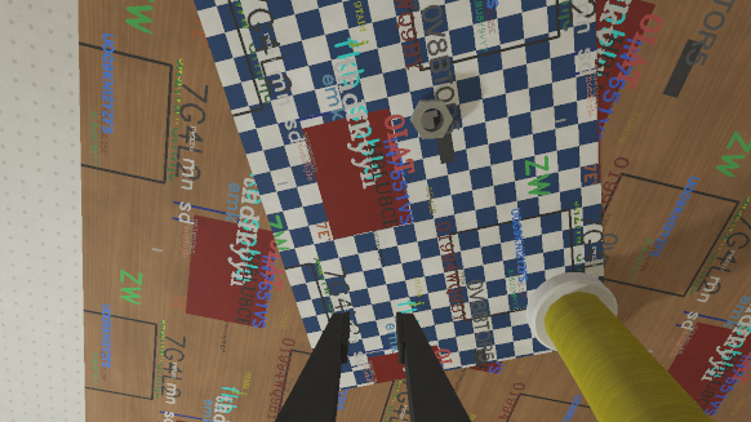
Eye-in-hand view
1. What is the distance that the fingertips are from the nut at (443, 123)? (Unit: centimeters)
~30.1 centimeters.
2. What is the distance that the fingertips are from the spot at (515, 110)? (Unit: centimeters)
~33.8 centimeters.
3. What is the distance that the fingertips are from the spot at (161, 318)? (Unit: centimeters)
~44.0 centimeters.
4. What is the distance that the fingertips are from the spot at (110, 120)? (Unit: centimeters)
~39.5 centimeters.
